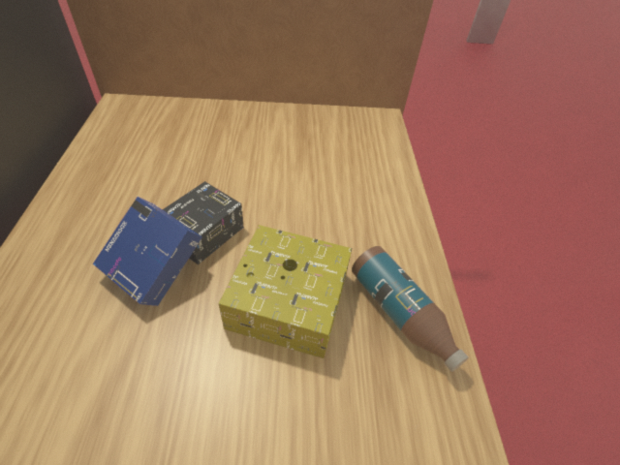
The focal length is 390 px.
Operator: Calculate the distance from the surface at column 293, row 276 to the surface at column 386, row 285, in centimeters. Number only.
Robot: 14
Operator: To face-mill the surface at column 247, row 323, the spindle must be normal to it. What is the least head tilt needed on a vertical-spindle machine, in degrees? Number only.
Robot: 90
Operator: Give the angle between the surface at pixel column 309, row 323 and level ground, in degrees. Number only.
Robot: 1
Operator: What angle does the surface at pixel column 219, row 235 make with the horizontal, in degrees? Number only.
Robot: 90
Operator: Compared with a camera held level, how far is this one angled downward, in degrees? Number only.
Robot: 48
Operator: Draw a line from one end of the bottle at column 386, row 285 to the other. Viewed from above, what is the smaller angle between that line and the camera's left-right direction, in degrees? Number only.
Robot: 58
